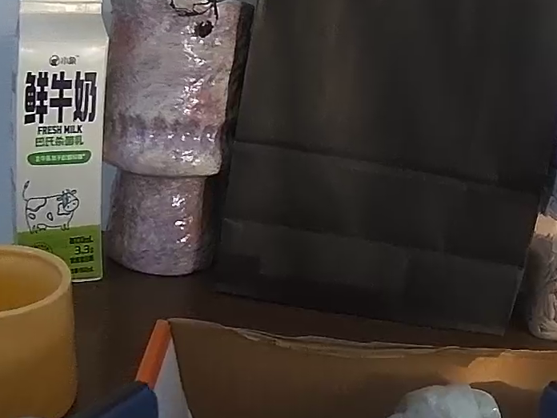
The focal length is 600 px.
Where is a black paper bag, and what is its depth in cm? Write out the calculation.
Location: (394, 139)
Opposite edges: (246, 66), (556, 118)
Span in the image = √((556 − 246)² + (118 − 66)²) = 314 px
Real span ≈ 25.0 cm
Distance from the camera = focal length × real span / span in the image = 600 × 25.0 / 314 = 47.8 cm
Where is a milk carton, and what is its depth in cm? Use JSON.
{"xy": [62, 27], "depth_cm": 39.9}
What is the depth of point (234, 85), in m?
0.479
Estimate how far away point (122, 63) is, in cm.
44.2
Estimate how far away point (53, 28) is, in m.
0.395
